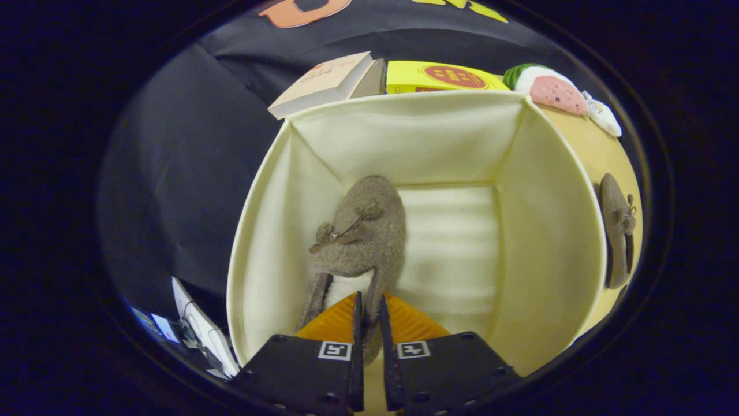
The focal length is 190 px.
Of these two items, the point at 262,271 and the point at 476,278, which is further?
the point at 476,278

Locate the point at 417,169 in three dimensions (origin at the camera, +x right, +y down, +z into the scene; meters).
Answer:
(0.045, -0.050, 0.188)

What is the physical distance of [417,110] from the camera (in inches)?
4.25

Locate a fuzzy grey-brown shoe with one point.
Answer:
(364, 231)

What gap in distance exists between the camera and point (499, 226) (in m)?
0.190

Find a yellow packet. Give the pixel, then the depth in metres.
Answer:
(439, 78), 0.251 metres

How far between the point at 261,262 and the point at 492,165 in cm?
22.7

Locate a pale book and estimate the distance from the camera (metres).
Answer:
(323, 84), 0.249 metres

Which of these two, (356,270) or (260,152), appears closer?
(356,270)

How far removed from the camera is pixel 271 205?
0.389ft

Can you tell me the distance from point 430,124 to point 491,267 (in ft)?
0.610

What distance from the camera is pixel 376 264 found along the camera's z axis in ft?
0.463

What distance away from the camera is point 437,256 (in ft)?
0.662

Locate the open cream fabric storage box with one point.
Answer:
(554, 242)

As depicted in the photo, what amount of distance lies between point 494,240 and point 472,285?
0.066 metres

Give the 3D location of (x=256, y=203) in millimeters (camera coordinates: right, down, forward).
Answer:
(-78, -6, 105)

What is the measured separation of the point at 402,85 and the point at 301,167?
0.838ft

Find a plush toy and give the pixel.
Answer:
(551,89)

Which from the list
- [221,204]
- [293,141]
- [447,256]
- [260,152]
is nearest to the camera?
[293,141]

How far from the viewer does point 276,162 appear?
122mm

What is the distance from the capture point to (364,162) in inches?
7.10

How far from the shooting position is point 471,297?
16.9 centimetres
